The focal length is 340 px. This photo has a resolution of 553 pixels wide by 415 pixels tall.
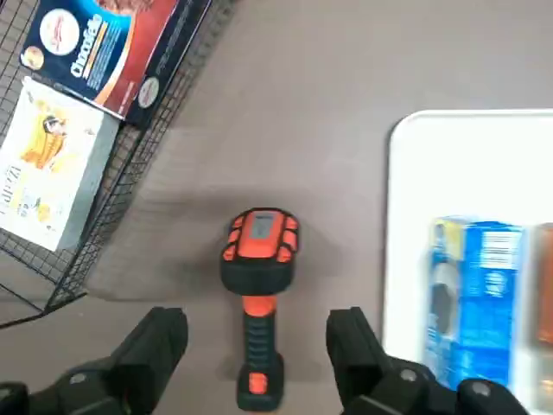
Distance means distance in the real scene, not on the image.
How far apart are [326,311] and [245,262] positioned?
0.14 m

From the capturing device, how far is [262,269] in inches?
10.95

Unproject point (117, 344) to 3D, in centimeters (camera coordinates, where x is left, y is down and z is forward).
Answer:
(19.9, 16.4, 40.7)

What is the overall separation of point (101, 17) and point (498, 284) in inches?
17.10

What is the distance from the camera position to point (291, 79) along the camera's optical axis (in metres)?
0.36

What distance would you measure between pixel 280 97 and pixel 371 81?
0.317 ft

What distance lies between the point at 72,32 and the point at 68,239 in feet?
0.68

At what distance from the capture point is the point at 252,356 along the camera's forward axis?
1.026ft

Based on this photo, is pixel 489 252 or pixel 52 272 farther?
pixel 52 272

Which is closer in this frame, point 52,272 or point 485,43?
point 485,43

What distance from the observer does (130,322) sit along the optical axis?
0.40 metres

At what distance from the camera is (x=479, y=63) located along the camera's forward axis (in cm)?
33.7

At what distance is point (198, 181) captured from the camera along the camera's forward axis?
0.38 metres

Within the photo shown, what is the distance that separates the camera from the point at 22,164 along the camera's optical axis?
342 millimetres

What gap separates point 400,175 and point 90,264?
37.4 cm

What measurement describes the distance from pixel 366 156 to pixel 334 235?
91 millimetres

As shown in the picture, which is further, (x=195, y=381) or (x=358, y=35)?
(x=195, y=381)

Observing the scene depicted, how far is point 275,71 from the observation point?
357mm

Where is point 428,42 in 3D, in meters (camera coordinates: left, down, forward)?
(-0.153, -0.173, 0.340)

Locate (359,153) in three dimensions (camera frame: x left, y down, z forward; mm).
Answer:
(-86, -62, 357)

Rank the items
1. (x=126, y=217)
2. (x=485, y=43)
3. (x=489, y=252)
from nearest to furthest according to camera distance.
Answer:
(x=489, y=252) < (x=485, y=43) < (x=126, y=217)

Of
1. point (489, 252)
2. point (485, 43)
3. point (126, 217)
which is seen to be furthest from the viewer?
point (126, 217)

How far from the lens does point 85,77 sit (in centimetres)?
31.2
